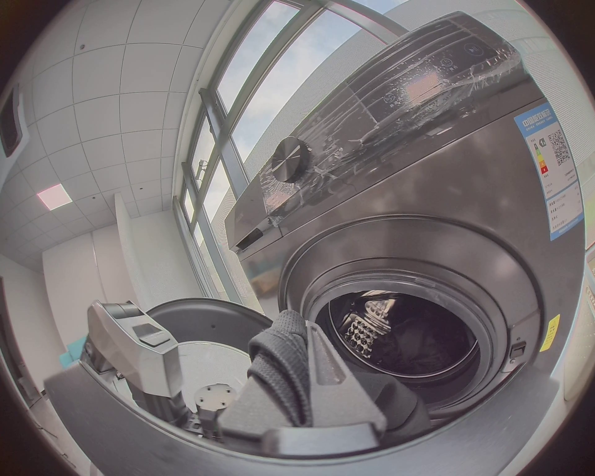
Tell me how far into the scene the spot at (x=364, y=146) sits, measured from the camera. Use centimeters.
13.1 cm
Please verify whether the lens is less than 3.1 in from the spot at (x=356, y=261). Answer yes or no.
no
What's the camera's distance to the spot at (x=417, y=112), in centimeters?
9.1 cm
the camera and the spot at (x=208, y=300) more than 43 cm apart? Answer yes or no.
no
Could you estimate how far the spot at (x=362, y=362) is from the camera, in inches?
12.2 in
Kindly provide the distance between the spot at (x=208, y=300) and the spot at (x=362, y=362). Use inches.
14.9 in
